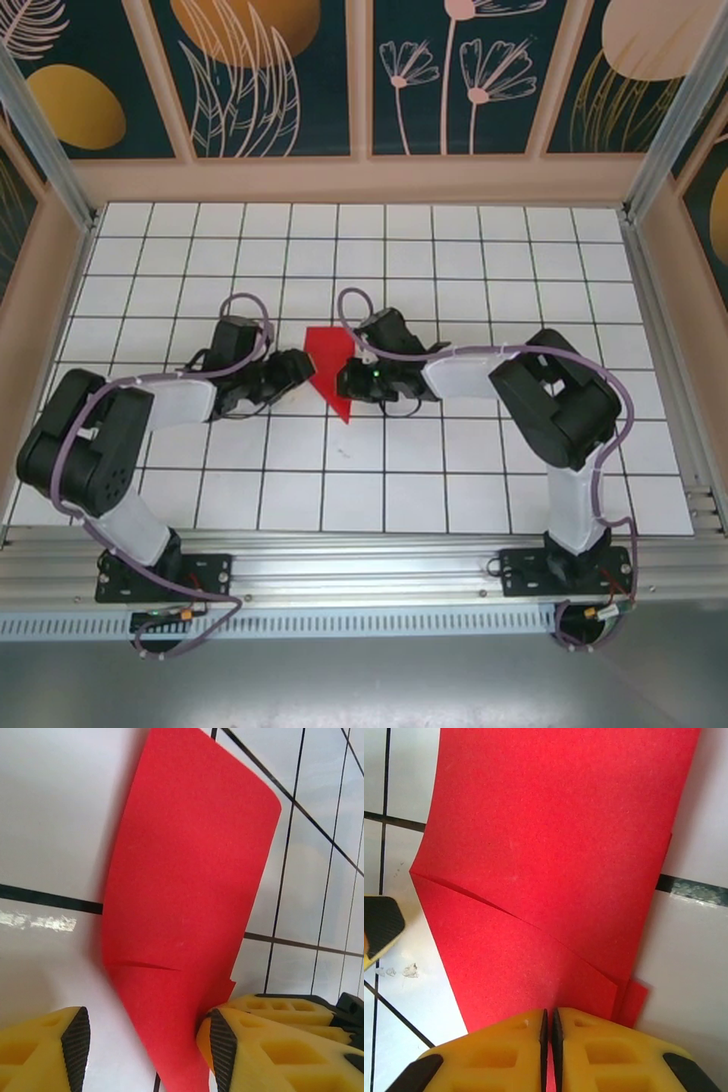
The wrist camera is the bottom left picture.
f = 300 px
1. Is the paper located at x=186, y=880 still farther away than 100 mm along the line the tool tip is pointing? Yes or no?
no
2. Which way and how far, horizontally and vertically, to line the fingers up with the paper located at x=186, y=880? I need it in millimetres. Answer in a sentence.
To aim the arm at the paper located at x=186, y=880, jog it 16 mm to the right and 26 mm up.
